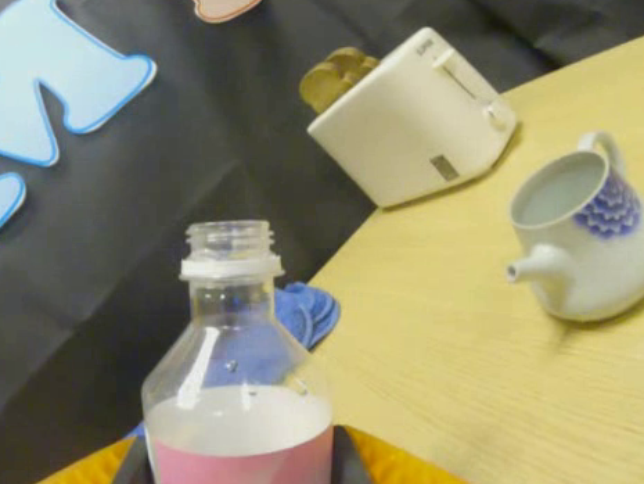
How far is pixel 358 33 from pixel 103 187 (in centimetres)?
53.6

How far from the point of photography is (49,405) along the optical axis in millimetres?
477

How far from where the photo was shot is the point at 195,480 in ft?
0.34

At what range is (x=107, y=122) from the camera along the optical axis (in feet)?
1.74

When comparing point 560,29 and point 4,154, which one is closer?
point 4,154

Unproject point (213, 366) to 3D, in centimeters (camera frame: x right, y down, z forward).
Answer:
(-2.9, 3.9, 11.5)

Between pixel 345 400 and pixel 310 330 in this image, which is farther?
pixel 310 330

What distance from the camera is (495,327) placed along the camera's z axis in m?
0.27

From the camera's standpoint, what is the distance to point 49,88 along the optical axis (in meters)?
0.50

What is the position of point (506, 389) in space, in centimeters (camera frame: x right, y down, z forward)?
(10.5, 8.9, 21.7)

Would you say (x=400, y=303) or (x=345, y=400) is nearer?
(x=345, y=400)

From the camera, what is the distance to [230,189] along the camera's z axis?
23.24 inches

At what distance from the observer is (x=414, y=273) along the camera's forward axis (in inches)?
16.92

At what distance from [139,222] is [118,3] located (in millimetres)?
411

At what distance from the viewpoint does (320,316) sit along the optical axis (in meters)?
0.46

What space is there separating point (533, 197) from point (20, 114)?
0.61 meters

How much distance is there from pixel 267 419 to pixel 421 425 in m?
0.16

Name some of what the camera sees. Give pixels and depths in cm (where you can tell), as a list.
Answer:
- water bottle (241, 459)
- cream toaster (410, 117): 43.6 cm
- blue cloth (312, 308): 47.4 cm
